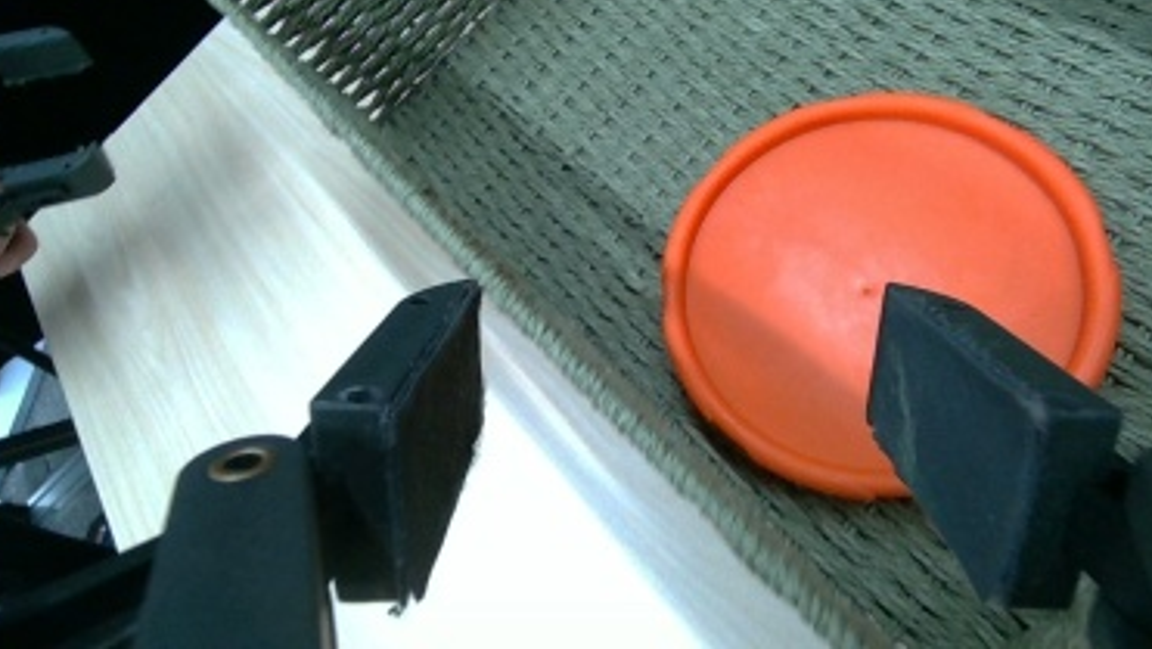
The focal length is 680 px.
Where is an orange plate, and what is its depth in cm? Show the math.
Position in the image: (889, 187)
Endpoints: (689, 394), (1070, 173)
Apparent span = √((1070 − 689)² + (394 − 173)²) = 440 px
True span ≈ 14.7 cm
Depth = focal length × true span / apparent span = 680 × 14.7 / 440 = 22.7 cm
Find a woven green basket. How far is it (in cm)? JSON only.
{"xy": [541, 51], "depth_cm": 36.5}
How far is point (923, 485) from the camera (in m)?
0.087
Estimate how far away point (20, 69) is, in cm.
36.6
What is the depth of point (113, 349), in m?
0.418
